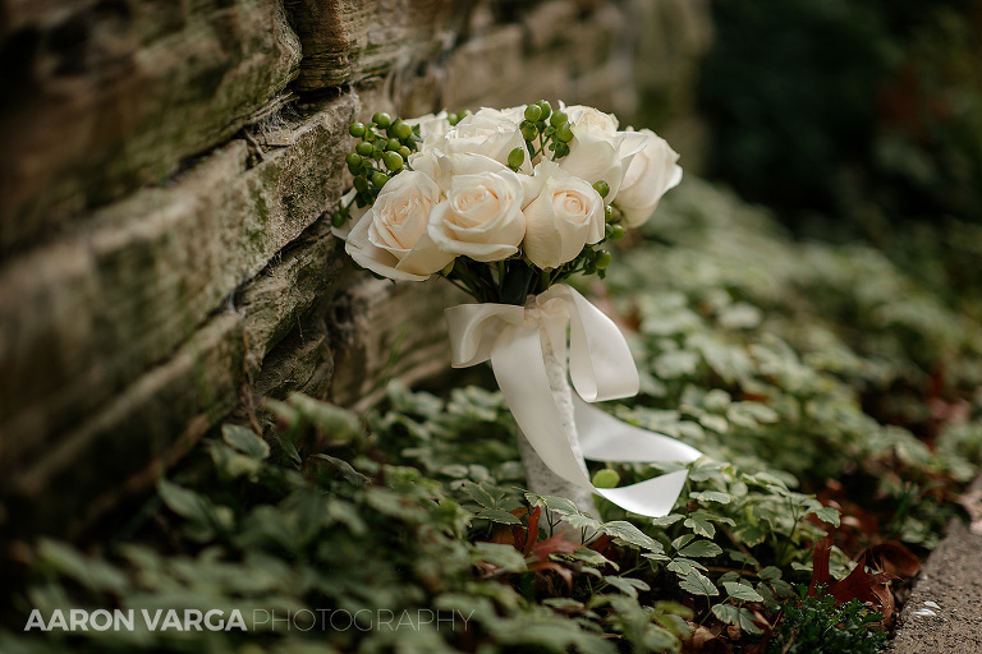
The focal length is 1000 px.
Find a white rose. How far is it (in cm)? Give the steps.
Pixel: (399, 230)
Endpoints: (385, 276), (416, 171)
Span in the image = √((416 - 385)² + (276 - 171)²) = 109 px
Physical span ≈ 7.0 cm
Distance from the camera = focal length · physical span / span in the image = 1000 · 7.0 / 109 = 64.2 cm
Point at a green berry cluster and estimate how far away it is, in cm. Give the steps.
Pixel: (376, 159)
Endpoints: (336, 226), (399, 119)
Span in the image = √((399 - 336)² + (226 - 119)²) = 124 px
Physical span ≈ 8.4 cm
Distance from the camera = focal length · physical span / span in the image = 1000 · 8.4 / 124 = 67.7 cm
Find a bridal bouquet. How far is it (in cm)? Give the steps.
Pixel: (521, 262)
Endpoints: (444, 113), (651, 511)
Span in the image = √((651 - 444)² + (511 - 113)²) = 449 px
Physical span ≈ 30.2 cm
Distance from the camera = focal length · physical span / span in the image = 1000 · 30.2 / 449 = 67.3 cm
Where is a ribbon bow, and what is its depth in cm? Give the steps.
Pixel: (588, 381)
Endpoints: (489, 304), (673, 503)
Span in the image = √((673 - 489)² + (503 - 304)²) = 271 px
Physical span ≈ 19.4 cm
Distance from the camera = focal length · physical span / span in the image = 1000 · 19.4 / 271 = 71.6 cm
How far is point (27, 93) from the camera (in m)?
0.492
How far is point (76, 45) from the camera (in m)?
0.508
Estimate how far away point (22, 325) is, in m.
0.492
